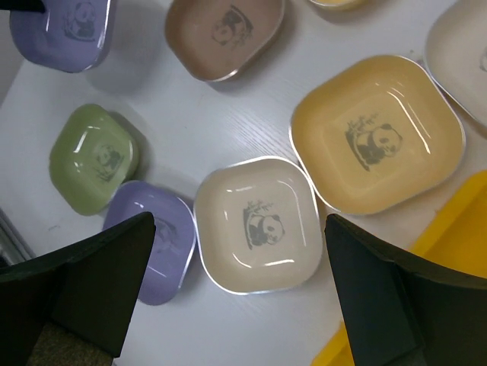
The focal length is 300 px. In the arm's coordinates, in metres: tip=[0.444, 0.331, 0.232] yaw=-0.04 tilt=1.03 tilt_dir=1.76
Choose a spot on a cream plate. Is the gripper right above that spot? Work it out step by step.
Cream plate: pixel (455, 53)
Where the gripper would land: (311, 217)
Offset right in the image ≈ 0.151 m
Offset up in the image ≈ 0.163 m
Image right, in the arm's axes = (cos(yaw), sin(yaw)) = (cos(-0.04), sin(-0.04)) = (0.999, -0.040)
Image up, in the arm's axes = (-sin(yaw), cos(yaw)) = (0.040, 0.999)
Move = offset right × image right + offset up × image up = 0.151 × (0.999, -0.040) + 0.163 × (0.040, 0.999) = (0.157, 0.157) m
Target = tip + move = (0.444, 0.331) + (0.157, 0.157) = (0.601, 0.488) m
Length of the move = √(0.157² + 0.157²) = 0.222 m
Lined up (within 0.02 m)? 0.222 ≥ 0.02, so no
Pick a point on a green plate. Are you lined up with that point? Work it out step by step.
Green plate: pixel (93, 156)
Where the gripper would land: (311, 217)
Offset right in the image ≈ -0.335 m
Offset up in the image ≈ 0.093 m
Image right, in the arm's axes = (cos(yaw), sin(yaw)) = (cos(-0.04), sin(-0.04)) = (0.999, -0.040)
Image up, in the arm's axes = (-sin(yaw), cos(yaw)) = (0.040, 0.999)
Move = offset right × image right + offset up × image up = -0.335 × (0.999, -0.040) + 0.093 × (0.040, 0.999) = (-0.331, 0.106) m
Target = tip + move = (0.444, 0.331) + (-0.331, 0.106) = (0.113, 0.437) m
Length of the move = √((-0.331)² + 0.106²) = 0.348 m
Lined up (within 0.02 m)? 0.348 ≥ 0.02, so no
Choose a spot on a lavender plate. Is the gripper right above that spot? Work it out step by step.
Lavender plate: pixel (135, 197)
Where the gripper would land: (311, 217)
Offset right in the image ≈ -0.238 m
Offset up in the image ≈ 0.026 m
Image right, in the arm's axes = (cos(yaw), sin(yaw)) = (cos(-0.04), sin(-0.04)) = (0.999, -0.040)
Image up, in the arm's axes = (-sin(yaw), cos(yaw)) = (0.040, 0.999)
Move = offset right × image right + offset up × image up = -0.238 × (0.999, -0.040) + 0.026 × (0.040, 0.999) = (-0.237, 0.035) m
Target = tip + move = (0.444, 0.331) + (-0.237, 0.035) = (0.207, 0.366) m
Length of the move = √((-0.237)² + 0.035²) = 0.240 m
Lined up (within 0.02 m)? 0.240 ≥ 0.02, so no
